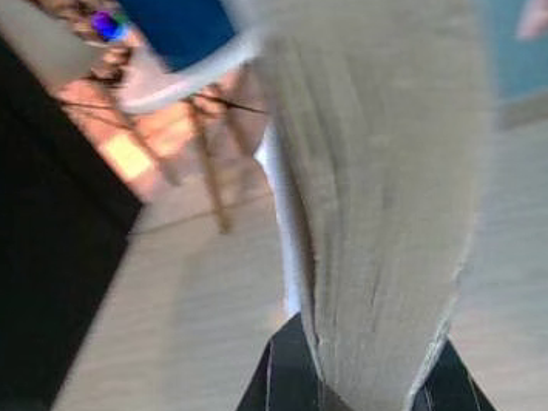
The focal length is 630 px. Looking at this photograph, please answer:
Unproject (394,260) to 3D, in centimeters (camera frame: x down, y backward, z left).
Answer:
(0.6, -6.7, -1.3)

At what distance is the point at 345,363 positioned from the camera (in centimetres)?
7.2

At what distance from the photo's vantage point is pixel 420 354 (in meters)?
0.07

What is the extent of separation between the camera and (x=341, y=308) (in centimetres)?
7.0

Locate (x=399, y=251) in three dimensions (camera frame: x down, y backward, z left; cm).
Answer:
(0.5, -6.7, -1.4)

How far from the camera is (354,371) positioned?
7.2cm

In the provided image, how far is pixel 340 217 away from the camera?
6.7cm

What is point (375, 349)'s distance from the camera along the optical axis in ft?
0.23

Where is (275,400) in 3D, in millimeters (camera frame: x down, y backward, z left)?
(22, -70, 0)

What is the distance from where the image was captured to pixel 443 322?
0.07m

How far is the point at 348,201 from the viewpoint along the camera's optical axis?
0.07 m

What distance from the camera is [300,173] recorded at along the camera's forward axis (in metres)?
0.07
